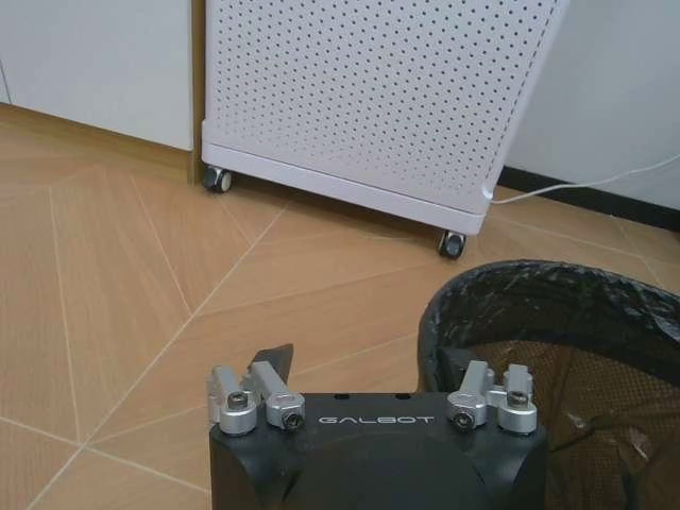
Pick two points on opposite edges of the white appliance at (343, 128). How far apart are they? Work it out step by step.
True size ≈ 53.9 cm
Edges: (203, 128), (516, 128)
Size in pixels = 516 - 203 = 313 px
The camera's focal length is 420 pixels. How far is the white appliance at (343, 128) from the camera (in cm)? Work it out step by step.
Distance = focal length · true size / size in pixels = 420 · 53.9 / 313 = 72.3 cm
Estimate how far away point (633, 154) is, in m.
1.058
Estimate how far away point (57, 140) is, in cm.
87.2
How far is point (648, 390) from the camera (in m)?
0.305
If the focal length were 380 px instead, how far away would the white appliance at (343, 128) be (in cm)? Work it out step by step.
Distance = focal length · true size / size in pixels = 380 · 53.9 / 313 = 65.4 cm
